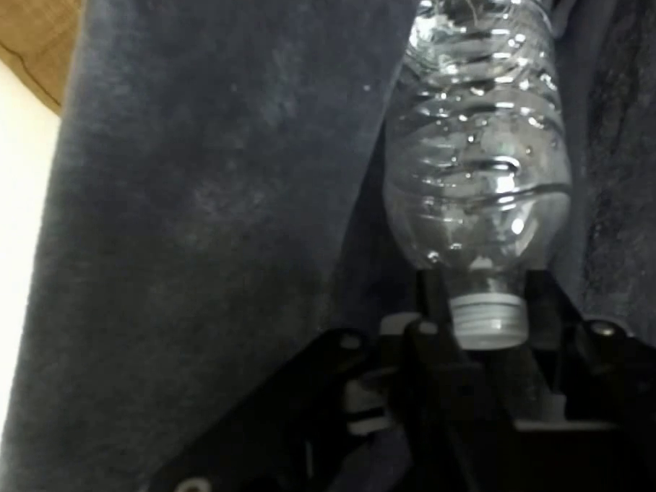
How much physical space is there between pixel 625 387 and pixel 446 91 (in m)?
0.110

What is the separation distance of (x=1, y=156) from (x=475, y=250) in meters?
1.193

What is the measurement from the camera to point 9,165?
3.745ft

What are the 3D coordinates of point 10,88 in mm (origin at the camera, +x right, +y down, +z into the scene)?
(-593, -297, 1068)

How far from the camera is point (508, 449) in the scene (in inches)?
3.00

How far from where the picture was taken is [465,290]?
15.5 centimetres

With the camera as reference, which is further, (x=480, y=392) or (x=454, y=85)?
(x=454, y=85)

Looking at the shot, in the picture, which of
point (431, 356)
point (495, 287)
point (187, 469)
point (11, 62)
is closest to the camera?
point (187, 469)

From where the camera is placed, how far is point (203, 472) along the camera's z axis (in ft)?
0.280

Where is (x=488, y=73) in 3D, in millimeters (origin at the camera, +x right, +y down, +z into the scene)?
(51, -56, 166)

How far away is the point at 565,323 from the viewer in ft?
0.422

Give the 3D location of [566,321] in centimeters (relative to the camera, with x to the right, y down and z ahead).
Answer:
(6.0, 1.9, 12.8)

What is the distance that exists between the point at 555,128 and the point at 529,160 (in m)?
0.018

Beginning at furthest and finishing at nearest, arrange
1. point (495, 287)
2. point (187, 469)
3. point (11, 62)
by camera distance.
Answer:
point (11, 62)
point (495, 287)
point (187, 469)

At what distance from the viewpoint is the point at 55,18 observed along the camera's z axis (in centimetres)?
91.3

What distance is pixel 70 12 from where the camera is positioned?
0.914 metres

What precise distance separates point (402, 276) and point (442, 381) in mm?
101

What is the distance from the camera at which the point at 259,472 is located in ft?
0.281

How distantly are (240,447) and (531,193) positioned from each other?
4.36 inches

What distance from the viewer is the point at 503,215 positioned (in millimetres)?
154

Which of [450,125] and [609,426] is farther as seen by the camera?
[450,125]
